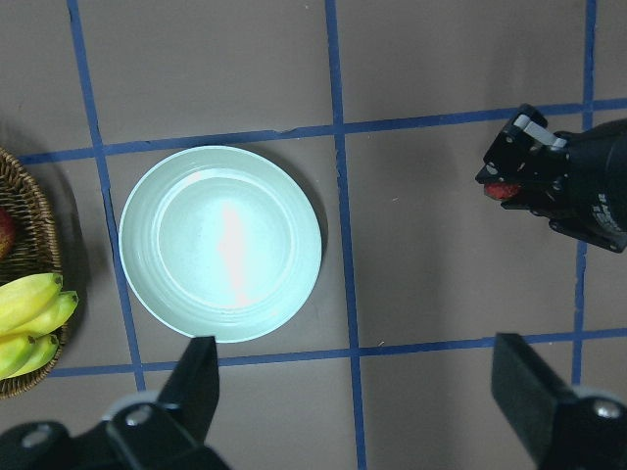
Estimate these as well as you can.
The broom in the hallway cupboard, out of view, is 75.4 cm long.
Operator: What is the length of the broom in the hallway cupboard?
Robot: The broom in the hallway cupboard is 75.4 cm long.
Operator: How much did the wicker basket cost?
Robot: The photo can't show what the basket cost, so I can't tell.
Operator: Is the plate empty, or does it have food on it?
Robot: The plate is empty.
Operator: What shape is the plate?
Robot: The plate is round.
Operator: Which one is closer up, the spot at x=504, y=190 or the plate at x=221, y=324? Tell me briefly.
Robot: The spot at x=504, y=190 is in front.
